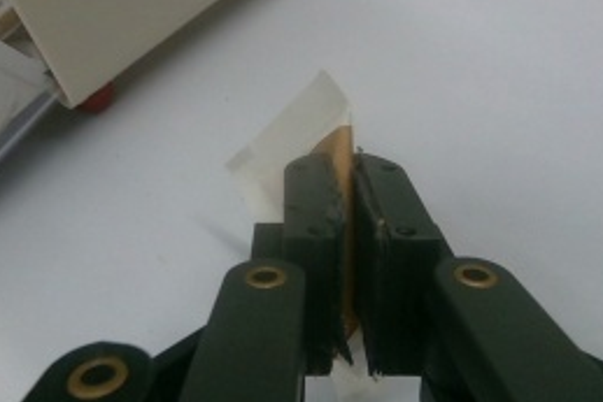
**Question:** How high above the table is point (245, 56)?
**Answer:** 0.0 cm.

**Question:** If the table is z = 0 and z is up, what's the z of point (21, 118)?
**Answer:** 2.4 cm.

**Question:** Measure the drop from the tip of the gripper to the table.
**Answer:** 4.2 cm.

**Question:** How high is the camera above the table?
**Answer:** 13.5 cm.

